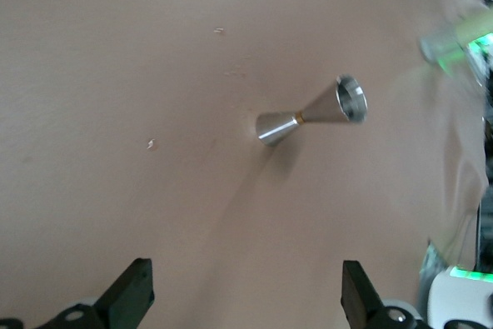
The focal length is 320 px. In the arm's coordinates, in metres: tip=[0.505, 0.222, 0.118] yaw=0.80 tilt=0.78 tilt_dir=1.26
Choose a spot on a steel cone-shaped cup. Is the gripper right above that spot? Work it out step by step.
Steel cone-shaped cup: pixel (341, 102)
Spot straight below the gripper: (152, 250)
Offset right in the image: about 0.135 m
Offset up in the image: about 0.128 m
Image right, in the arm's axes = (cos(yaw), sin(yaw)) = (cos(0.80), sin(0.80)) = (0.697, 0.717)
Image up, in the arm's axes = (-sin(yaw), cos(yaw)) = (-0.717, 0.697)
Move = offset right * image right + offset up * image up = 0.135 * (0.697, 0.717) + 0.128 * (-0.717, 0.697) = (0.002, 0.186) m
New position = tip + move = (0.505, 0.222) + (0.002, 0.186) = (0.507, 0.408) m
Distance to move = sqrt(0.002^2 + 0.186^2) = 0.186 m
Lined up (within 0.02 m)? 0.186 >= 0.02, so no
